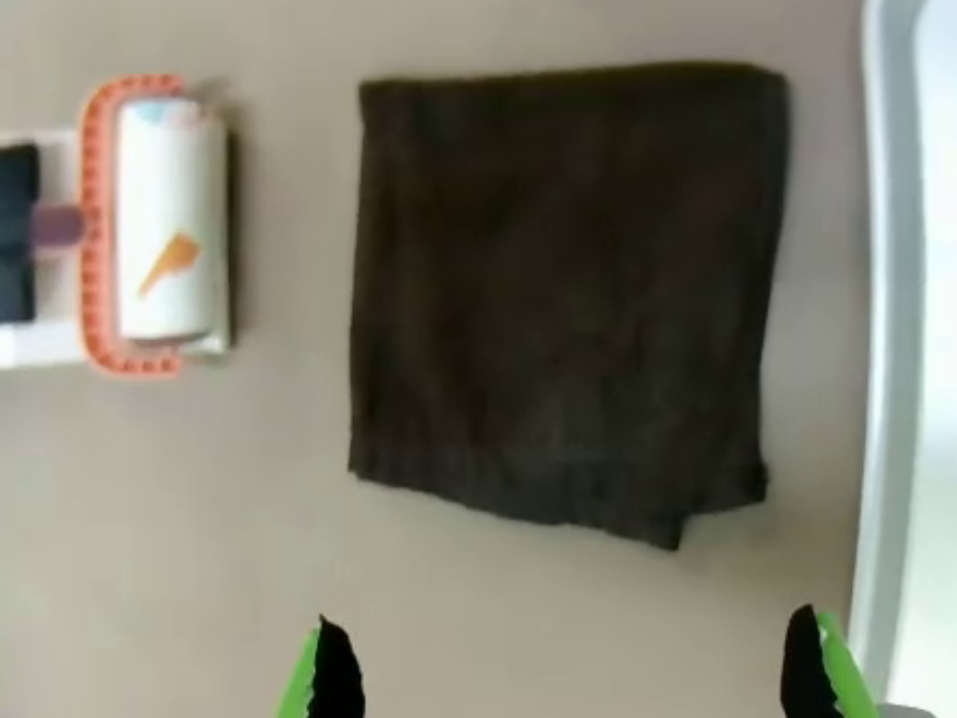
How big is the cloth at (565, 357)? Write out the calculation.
Physical size ≈ 16.8 cm
Edge pixels: (559, 523), (576, 71)
Apparent size = √((576 − 559)² + (523 − 71)²) = 452 px
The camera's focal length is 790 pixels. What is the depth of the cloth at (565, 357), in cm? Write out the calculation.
Distance from the camera = focal length × physical size ÷ apparent size = 790 × 16.8 ÷ 452 = 29.4 cm
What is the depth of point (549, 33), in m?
0.279
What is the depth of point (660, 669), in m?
0.292
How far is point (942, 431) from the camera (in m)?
0.236
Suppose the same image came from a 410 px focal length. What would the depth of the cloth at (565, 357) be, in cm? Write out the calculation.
Distance from the camera = focal length × physical size ÷ apparent size = 410 × 16.8 ÷ 452 = 15.2 cm
